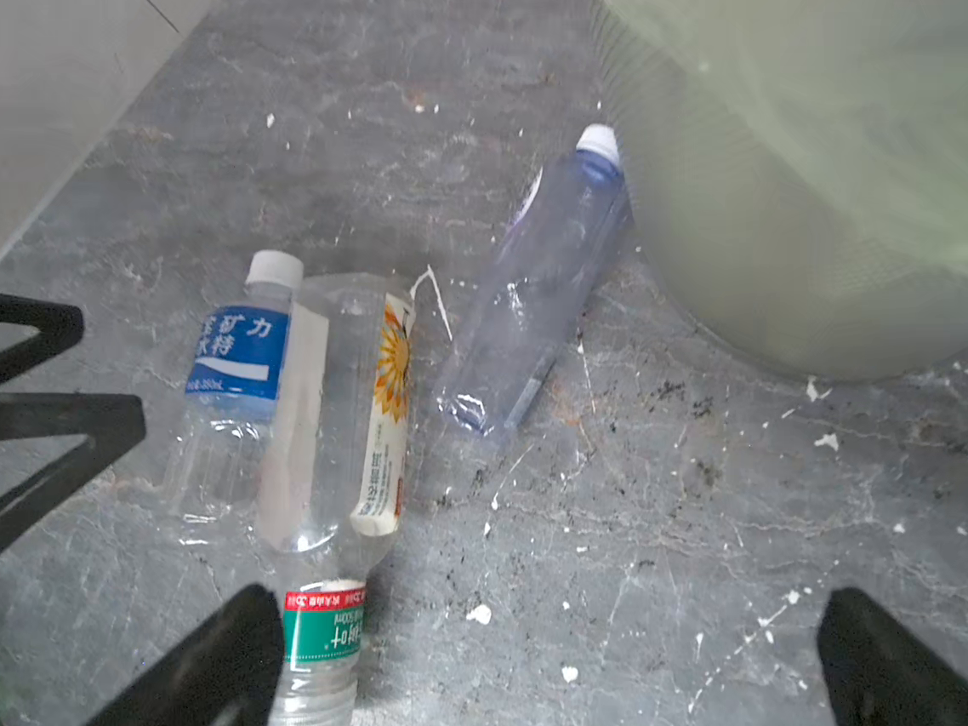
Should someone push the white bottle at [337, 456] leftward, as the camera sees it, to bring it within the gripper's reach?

No.

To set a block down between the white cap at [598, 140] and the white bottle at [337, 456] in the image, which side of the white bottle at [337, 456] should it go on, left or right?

Right.

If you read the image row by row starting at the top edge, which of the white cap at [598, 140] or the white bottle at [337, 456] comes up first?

The white cap.

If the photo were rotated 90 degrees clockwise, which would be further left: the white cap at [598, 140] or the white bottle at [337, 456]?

The white bottle.

